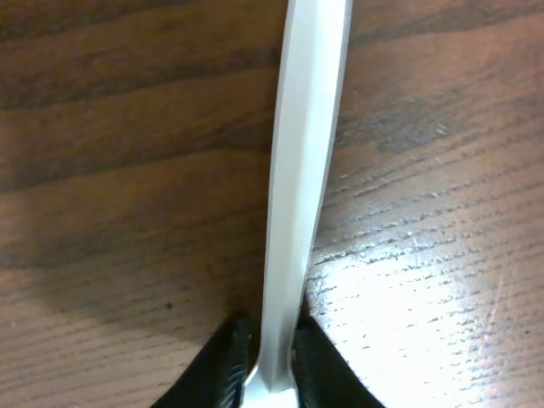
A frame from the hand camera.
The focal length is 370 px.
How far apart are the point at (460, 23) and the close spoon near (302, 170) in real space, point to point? 43 millimeters
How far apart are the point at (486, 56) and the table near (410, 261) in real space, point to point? 48 millimeters
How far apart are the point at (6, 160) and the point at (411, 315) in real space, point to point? 103 millimeters
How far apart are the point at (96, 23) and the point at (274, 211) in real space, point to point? 52 millimeters
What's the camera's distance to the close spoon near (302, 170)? 80 millimeters
